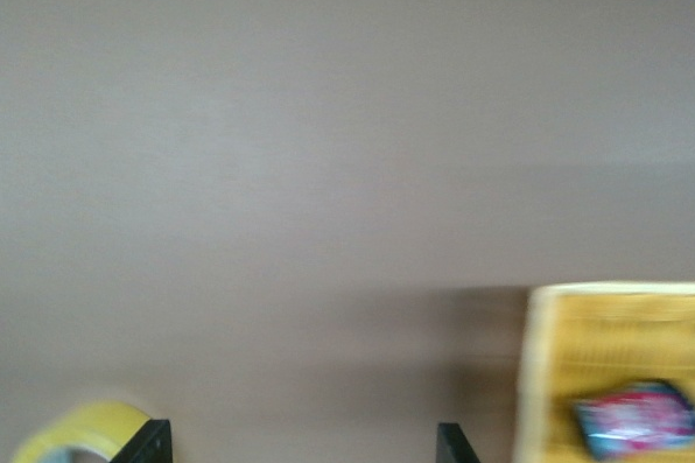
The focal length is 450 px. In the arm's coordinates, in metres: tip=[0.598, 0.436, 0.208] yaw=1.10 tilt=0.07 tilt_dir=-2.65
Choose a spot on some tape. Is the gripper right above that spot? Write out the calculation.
Tape: pixel (96, 429)
Where the gripper would land: (338, 321)
Gap right in the image ≈ -0.193 m
Gap up in the image ≈ -0.080 m
Image right, in the arm's axes = (cos(yaw), sin(yaw)) = (cos(1.10), sin(1.10)) = (0.454, 0.891)
Image up, in the arm's axes = (-sin(yaw), cos(yaw)) = (-0.891, 0.454)
Move = gap right × image right + gap up × image up = -0.193 × (0.454, 0.891) + (-0.080) × (-0.891, 0.454) = (-0.016, -0.208) m
Target = tip + move = (0.598, 0.436) + (-0.016, -0.208) = (0.582, 0.228) m
Distance to move = √((-0.016)² + (-0.208)²) = 0.209 m
Lined up (within 0.02 m)? 0.209 ≥ 0.02, so no
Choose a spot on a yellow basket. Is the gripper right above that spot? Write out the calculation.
Yellow basket: pixel (598, 337)
Where the gripper would land: (338, 321)
Gap right in the image ≈ 0.208 m
Gap up in the image ≈ -0.011 m
Image right, in the arm's axes = (cos(yaw), sin(yaw)) = (cos(1.10), sin(1.10)) = (0.454, 0.891)
Image up, in the arm's axes = (-sin(yaw), cos(yaw)) = (-0.891, 0.454)
Move = gap right × image right + gap up × image up = 0.208 × (0.454, 0.891) + (-0.011) × (-0.891, 0.454) = (0.104, 0.180) m
Target = tip + move = (0.598, 0.436) + (0.104, 0.180) = (0.702, 0.616) m
Distance to move = √(0.104² + 0.180²) = 0.208 m
Lined up (within 0.02 m)? 0.208 ≥ 0.02, so no
